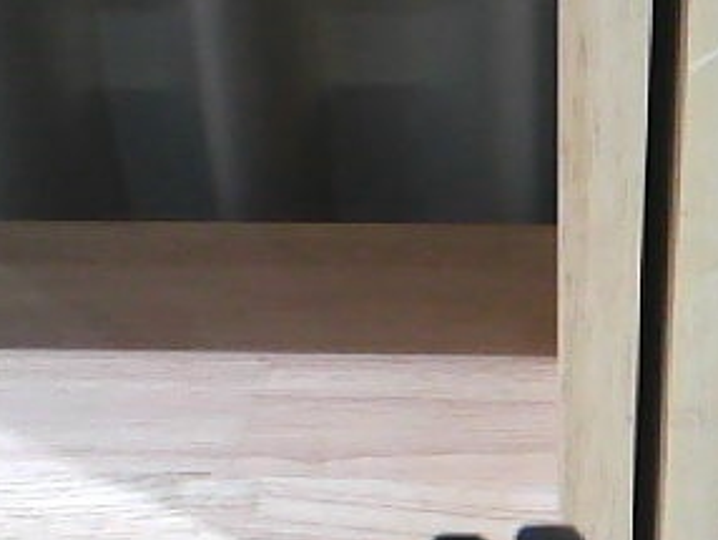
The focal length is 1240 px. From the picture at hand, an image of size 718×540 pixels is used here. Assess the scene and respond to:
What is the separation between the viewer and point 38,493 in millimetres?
417

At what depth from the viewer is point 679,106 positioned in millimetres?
250

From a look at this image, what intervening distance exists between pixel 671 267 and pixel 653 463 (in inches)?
2.32

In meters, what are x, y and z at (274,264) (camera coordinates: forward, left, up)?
(0.560, 0.037, 0.002)

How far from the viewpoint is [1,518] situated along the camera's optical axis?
1.330 ft

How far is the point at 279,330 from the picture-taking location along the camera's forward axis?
0.50 metres

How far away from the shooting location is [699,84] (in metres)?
0.24

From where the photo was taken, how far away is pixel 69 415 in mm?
459

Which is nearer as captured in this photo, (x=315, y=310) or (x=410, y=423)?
(x=410, y=423)

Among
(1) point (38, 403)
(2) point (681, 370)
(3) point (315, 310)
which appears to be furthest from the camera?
(3) point (315, 310)

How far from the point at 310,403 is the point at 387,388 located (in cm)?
2.9

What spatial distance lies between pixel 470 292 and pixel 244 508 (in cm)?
16.2

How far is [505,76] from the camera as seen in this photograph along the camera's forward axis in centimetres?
64.6

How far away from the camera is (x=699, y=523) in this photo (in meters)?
0.29

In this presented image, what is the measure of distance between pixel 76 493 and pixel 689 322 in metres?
0.23

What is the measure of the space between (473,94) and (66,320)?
0.25 meters

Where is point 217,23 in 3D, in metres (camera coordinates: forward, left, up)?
(0.653, 0.071, 0.125)

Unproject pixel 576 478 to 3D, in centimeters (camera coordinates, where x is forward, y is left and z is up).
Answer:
(28.1, -5.0, -4.8)

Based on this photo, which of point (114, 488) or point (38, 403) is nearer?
point (114, 488)

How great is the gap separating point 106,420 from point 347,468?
9.4 cm

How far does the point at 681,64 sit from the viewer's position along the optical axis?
0.25 meters

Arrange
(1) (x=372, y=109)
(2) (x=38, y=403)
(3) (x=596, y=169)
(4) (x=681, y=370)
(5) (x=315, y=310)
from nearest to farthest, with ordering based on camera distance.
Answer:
(3) (x=596, y=169) < (4) (x=681, y=370) < (2) (x=38, y=403) < (5) (x=315, y=310) < (1) (x=372, y=109)

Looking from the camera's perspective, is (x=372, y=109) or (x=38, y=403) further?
(x=372, y=109)
